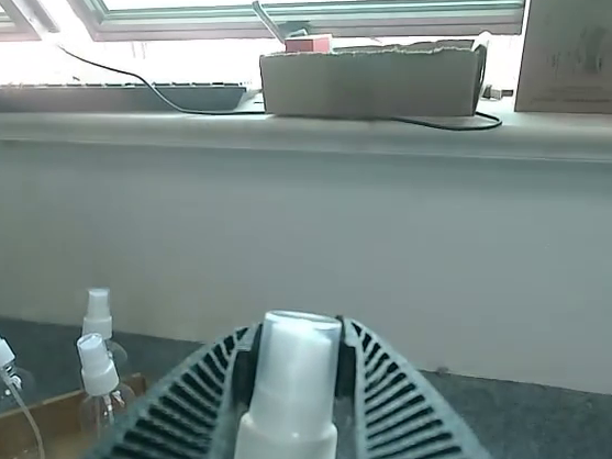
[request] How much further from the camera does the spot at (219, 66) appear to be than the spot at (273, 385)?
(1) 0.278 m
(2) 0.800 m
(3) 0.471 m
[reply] 2
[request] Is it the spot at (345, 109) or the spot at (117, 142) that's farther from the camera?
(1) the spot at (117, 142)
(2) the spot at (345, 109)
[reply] 1
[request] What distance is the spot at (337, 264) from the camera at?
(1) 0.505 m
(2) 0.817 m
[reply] 1
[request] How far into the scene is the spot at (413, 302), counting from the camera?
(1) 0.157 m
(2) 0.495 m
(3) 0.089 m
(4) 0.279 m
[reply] 2
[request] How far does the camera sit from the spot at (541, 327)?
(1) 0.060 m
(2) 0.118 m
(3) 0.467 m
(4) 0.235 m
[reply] 3
